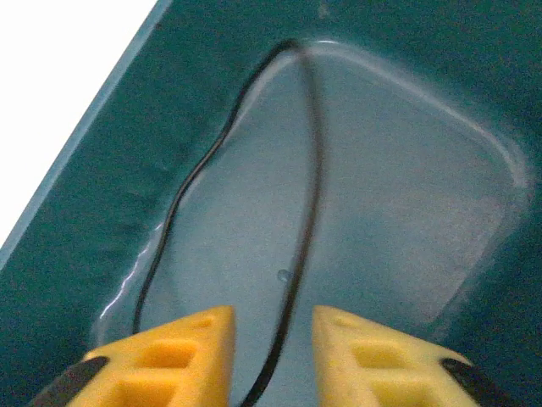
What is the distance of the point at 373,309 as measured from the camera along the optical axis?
0.144m

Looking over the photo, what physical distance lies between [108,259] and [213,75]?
0.325 feet

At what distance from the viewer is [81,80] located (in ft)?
0.656

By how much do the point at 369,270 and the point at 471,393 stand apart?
9.2cm

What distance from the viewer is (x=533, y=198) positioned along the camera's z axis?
128 mm

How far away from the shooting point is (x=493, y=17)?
0.339 feet

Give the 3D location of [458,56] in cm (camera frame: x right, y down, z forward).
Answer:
(7.1, -5.5, 12.4)

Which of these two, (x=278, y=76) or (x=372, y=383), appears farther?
(x=278, y=76)

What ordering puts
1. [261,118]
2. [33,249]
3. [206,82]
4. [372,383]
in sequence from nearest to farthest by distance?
[372,383], [33,249], [206,82], [261,118]

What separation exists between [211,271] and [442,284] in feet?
0.342

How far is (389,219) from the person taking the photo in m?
0.145

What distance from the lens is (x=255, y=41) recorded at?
5.84 inches

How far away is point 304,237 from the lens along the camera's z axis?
6.09 inches

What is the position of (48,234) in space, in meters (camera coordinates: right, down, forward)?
(-0.084, 0.012, 0.126)

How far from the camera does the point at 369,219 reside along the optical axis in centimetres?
14.8

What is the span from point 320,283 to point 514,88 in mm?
106

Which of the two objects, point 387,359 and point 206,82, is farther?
point 206,82

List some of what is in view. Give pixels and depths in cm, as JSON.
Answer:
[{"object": "teal bin", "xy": [76, 170], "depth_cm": 11.9}]
